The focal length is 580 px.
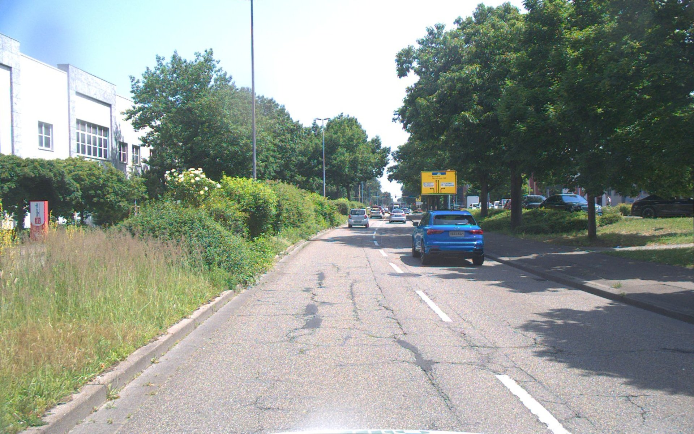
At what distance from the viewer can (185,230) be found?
11071 mm

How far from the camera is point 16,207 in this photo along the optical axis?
3816 centimetres

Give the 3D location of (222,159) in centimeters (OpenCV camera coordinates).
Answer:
(-1308, -519, 5869)

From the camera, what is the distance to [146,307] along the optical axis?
683 cm

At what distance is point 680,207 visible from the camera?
2724cm

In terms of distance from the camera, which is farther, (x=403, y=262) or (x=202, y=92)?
(x=202, y=92)

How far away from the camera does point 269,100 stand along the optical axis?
7947 cm

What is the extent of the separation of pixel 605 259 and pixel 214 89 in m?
45.8

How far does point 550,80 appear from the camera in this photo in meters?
22.4

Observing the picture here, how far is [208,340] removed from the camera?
6828 mm

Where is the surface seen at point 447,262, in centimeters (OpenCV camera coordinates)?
(283, 140, 1741)

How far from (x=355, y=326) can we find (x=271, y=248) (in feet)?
35.7

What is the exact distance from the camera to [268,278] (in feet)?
42.3

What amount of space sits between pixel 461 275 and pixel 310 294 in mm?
5055

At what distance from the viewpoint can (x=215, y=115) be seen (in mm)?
53251

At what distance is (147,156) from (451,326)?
207 feet

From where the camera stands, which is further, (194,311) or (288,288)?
(288,288)

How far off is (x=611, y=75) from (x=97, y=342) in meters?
13.2

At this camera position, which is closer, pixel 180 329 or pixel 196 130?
pixel 180 329

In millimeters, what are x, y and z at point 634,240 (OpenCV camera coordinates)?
(10020, 924, 20755)

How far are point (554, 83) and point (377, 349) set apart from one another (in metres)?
18.3

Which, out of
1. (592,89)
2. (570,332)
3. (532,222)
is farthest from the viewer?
(532,222)

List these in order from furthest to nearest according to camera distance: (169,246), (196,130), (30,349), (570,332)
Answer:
(196,130) → (169,246) → (570,332) → (30,349)
